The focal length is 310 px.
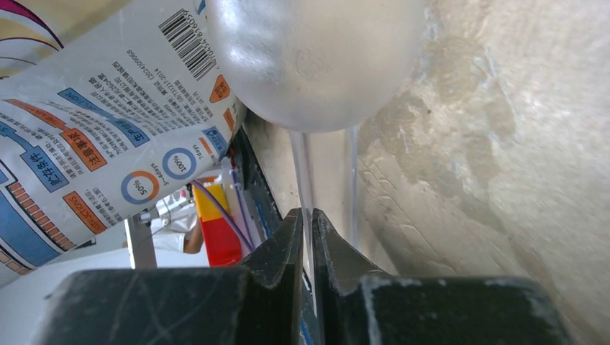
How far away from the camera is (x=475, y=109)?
0.267 feet

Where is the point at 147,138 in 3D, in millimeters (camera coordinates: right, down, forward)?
(-114, -27, 217)

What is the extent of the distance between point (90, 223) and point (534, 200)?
0.776 feet

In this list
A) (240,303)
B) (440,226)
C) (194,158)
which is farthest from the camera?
(194,158)

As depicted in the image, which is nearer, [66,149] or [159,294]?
[159,294]

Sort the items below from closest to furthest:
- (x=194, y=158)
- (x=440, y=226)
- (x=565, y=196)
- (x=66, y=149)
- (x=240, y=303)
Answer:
(x=240, y=303) → (x=565, y=196) → (x=440, y=226) → (x=66, y=149) → (x=194, y=158)

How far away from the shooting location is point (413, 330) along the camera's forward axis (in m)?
0.03

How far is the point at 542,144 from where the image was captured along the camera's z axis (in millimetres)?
67

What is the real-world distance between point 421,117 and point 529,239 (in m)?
0.05

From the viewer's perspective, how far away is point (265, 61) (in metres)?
0.08

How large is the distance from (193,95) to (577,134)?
0.20 meters

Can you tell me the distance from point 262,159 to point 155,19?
0.20m

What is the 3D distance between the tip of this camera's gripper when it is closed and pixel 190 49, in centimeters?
12.9

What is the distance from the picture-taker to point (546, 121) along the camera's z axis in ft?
0.21

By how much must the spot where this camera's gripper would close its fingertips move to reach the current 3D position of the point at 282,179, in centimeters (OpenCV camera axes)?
(-2.4, -2.4, 13.9)

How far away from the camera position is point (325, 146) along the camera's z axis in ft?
0.58

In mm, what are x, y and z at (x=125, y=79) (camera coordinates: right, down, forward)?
(-104, -55, 174)

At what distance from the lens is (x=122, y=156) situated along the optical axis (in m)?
0.21

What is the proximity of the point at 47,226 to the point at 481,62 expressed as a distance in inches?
9.45

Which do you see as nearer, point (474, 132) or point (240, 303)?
point (240, 303)

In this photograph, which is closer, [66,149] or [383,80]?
[383,80]

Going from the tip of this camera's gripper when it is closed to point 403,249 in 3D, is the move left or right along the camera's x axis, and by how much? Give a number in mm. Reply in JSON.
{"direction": "right", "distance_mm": 39}

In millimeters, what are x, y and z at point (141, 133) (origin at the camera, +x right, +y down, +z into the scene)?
(-116, -30, 213)

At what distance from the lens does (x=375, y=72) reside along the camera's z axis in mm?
80

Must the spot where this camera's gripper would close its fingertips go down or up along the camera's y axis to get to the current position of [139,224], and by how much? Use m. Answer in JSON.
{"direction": "down", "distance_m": 0.169}

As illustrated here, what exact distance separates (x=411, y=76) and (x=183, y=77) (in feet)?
0.48

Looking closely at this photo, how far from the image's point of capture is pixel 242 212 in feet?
1.80
